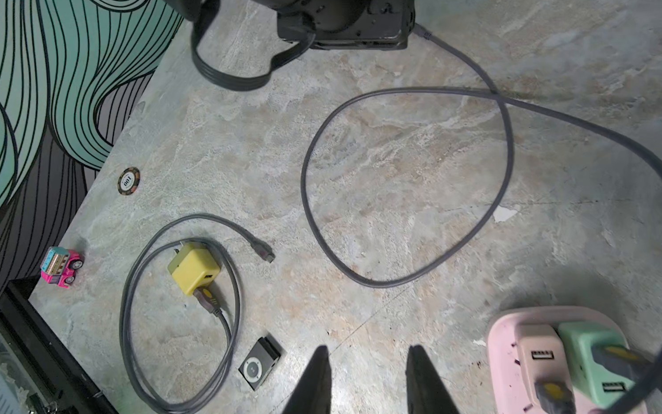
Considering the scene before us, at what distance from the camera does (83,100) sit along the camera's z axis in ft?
1.633

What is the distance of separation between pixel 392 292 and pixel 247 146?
25.7cm

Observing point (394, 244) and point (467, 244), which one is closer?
point (467, 244)

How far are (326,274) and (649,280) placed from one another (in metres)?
0.285

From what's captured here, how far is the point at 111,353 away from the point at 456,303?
43.4 cm

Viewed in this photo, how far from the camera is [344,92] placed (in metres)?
0.366

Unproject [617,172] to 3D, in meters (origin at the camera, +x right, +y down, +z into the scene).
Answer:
(0.257, -0.029, 0.239)

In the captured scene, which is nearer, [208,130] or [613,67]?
[613,67]

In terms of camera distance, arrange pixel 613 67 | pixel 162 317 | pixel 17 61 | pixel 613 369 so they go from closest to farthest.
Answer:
pixel 613 369, pixel 613 67, pixel 162 317, pixel 17 61

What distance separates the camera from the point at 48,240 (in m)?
0.544

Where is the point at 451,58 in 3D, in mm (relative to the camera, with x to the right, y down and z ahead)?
(139, -158, 321)

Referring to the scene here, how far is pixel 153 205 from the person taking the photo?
1.483 feet

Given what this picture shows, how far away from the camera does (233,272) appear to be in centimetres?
37.5

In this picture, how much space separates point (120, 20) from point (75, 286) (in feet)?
1.230

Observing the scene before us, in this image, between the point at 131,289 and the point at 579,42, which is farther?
the point at 131,289

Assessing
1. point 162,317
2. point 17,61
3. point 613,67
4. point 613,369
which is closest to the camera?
point 613,369

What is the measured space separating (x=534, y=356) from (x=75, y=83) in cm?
64.3

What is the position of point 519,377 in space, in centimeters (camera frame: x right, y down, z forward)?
(14.6, 12.2, 22.0)

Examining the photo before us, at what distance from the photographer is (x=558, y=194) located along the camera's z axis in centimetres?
25.5

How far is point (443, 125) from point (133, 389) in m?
0.467

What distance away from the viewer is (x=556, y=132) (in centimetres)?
26.5

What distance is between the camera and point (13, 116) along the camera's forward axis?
17.72 inches

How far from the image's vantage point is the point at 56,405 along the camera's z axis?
1.406 feet
